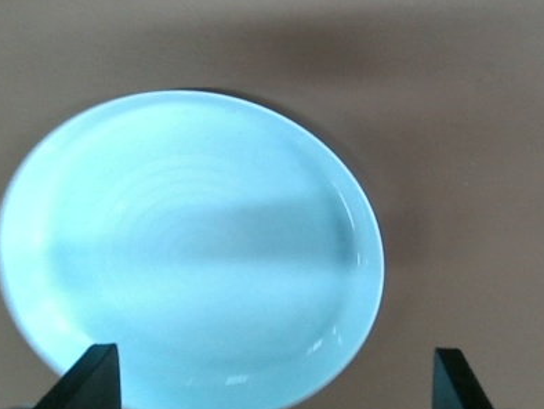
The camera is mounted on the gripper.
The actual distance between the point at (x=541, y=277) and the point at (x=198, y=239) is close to 18.2 cm.
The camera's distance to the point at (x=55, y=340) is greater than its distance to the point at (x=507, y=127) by 5.3 cm.
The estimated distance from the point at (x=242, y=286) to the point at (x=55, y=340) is 10.3 cm.
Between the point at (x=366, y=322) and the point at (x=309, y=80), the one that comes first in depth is the point at (x=309, y=80).
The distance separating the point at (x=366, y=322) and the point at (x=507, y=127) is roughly 12.2 cm.
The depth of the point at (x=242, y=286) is 28.6 cm.
